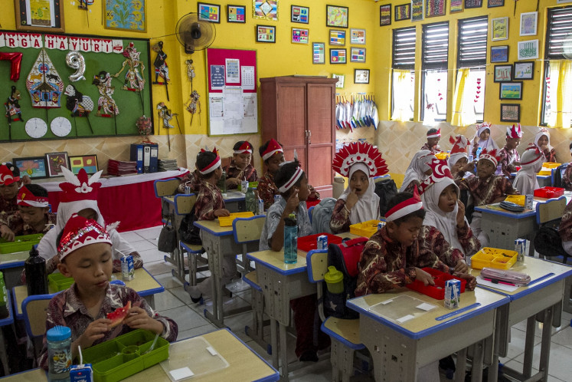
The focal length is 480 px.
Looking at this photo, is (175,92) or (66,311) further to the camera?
(175,92)

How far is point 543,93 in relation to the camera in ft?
26.2

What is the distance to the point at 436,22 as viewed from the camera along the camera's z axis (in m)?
9.32

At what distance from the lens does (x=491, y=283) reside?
2.77 meters

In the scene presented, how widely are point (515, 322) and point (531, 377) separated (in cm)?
70

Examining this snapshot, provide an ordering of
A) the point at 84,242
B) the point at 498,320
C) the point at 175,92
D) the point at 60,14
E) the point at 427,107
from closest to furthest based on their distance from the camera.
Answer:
the point at 84,242 → the point at 498,320 → the point at 60,14 → the point at 175,92 → the point at 427,107

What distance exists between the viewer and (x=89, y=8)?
7.06 meters

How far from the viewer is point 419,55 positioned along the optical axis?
383 inches

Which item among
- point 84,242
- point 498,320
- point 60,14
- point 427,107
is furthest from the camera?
point 427,107

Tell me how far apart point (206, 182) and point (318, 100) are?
4840 mm

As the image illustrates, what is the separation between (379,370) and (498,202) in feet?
10.4

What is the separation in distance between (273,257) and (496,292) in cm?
140

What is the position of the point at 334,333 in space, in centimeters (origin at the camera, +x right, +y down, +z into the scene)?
(28, 81, 276)

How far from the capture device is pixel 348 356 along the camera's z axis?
2732 mm

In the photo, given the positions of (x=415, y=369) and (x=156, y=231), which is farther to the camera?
(x=156, y=231)

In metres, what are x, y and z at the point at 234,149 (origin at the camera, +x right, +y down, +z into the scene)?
(-0.68, -0.56, 6.44)

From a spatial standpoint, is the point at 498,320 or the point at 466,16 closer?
the point at 498,320

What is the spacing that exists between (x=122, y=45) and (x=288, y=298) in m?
5.73

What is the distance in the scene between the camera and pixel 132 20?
7430 mm

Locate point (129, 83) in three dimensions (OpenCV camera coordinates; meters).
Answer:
(-2.44, -1.66, 7.50)

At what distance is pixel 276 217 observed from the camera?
3553mm

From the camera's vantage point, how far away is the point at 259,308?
3857 mm

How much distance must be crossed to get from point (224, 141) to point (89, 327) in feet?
22.5
